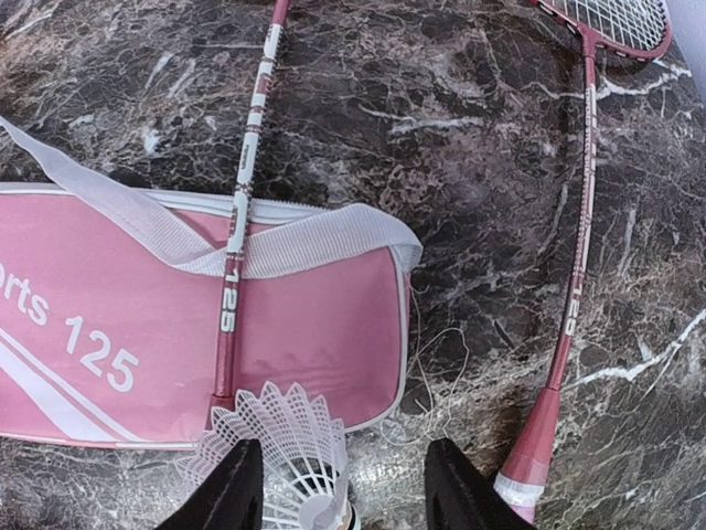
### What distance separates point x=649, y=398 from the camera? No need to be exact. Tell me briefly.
Approximately 6 in.

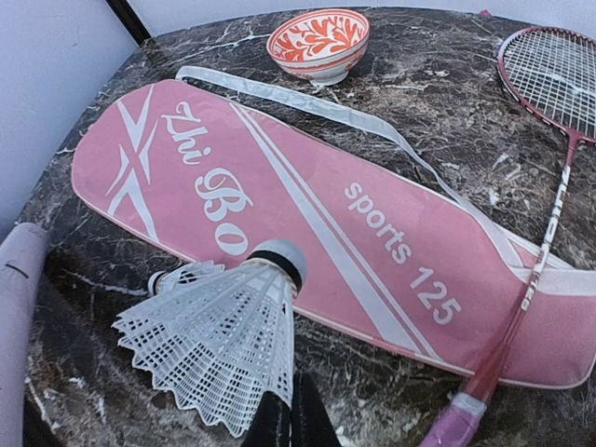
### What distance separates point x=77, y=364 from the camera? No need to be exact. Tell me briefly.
Approximately 11 in.

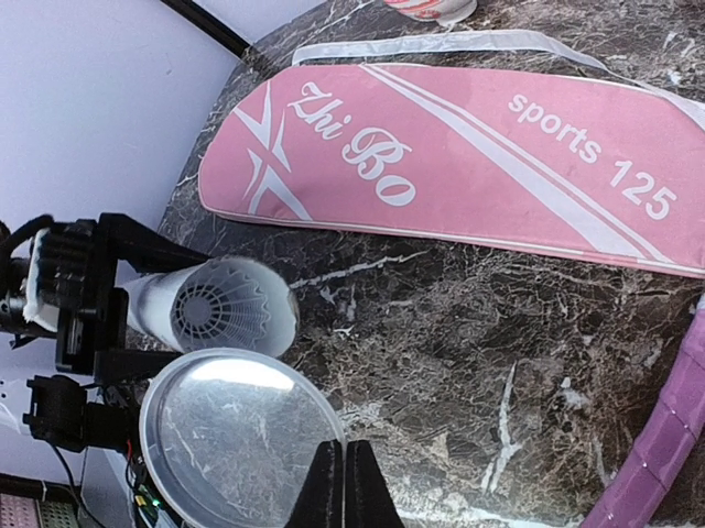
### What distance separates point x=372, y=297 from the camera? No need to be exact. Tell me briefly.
Approximately 10 in.

